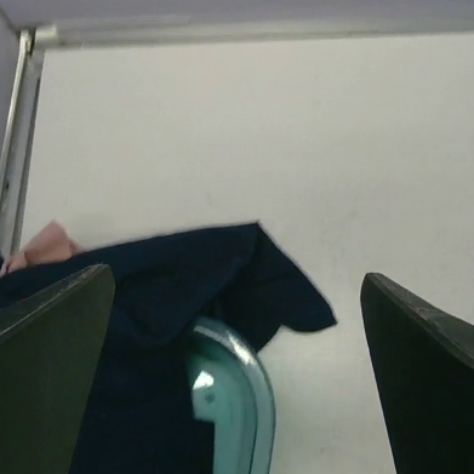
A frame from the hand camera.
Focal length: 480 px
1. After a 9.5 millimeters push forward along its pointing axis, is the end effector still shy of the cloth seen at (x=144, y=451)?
Yes
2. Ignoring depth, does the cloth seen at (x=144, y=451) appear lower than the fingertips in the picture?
Yes
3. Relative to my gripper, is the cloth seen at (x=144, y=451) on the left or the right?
left
